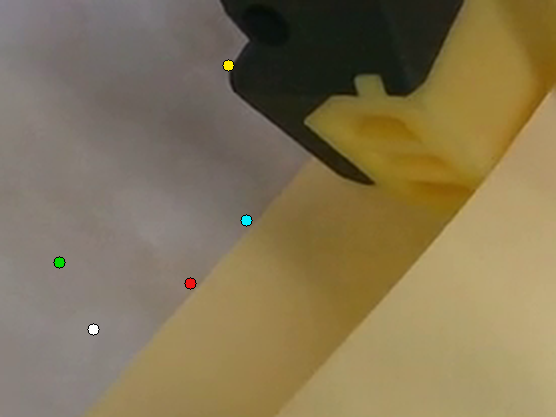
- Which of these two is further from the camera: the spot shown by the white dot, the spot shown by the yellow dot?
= spot shown by the yellow dot
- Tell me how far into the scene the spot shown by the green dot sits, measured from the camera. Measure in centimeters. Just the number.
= 13.2
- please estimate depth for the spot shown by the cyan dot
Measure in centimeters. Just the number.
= 14.8
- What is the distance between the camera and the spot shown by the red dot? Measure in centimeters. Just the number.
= 14.1
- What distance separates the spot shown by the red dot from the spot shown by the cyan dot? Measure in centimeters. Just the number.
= 1.7
